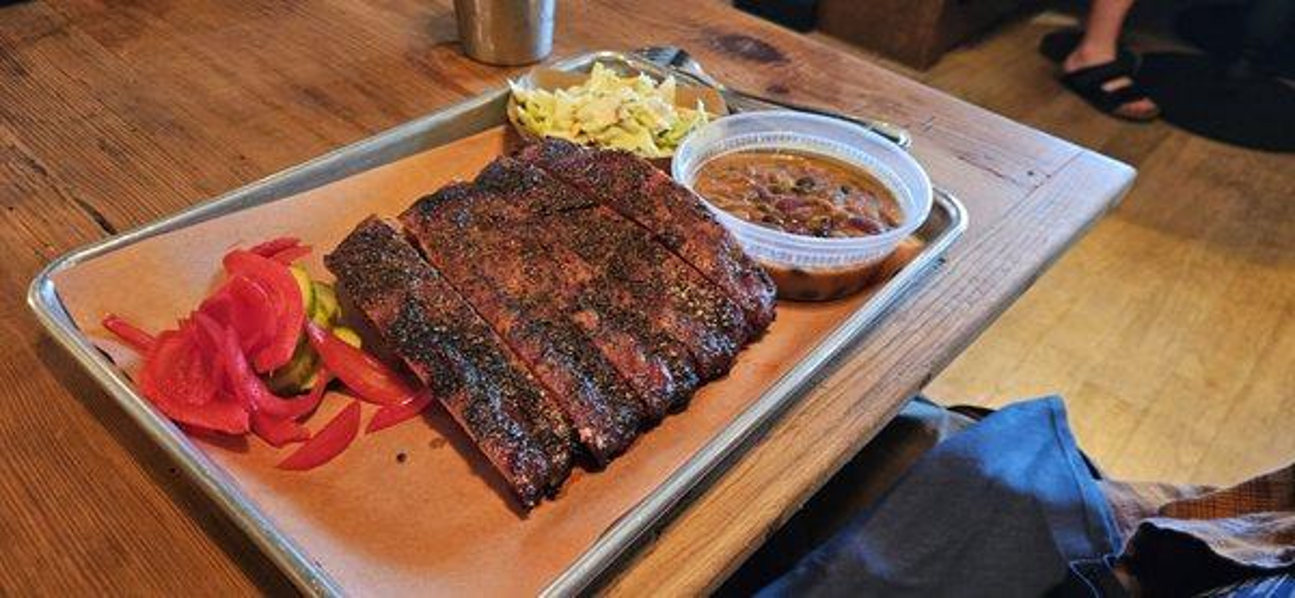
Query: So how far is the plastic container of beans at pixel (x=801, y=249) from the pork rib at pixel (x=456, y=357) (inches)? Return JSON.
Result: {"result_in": 6.3}
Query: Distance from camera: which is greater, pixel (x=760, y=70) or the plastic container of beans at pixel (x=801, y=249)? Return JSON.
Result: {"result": "pixel (x=760, y=70)"}
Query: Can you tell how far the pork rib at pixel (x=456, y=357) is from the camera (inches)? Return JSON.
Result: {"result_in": 21.0}
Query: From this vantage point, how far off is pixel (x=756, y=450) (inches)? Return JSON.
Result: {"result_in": 21.0}
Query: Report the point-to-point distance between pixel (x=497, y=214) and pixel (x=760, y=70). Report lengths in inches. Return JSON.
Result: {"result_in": 9.1}
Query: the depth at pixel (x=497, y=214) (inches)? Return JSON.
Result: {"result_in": 23.1}
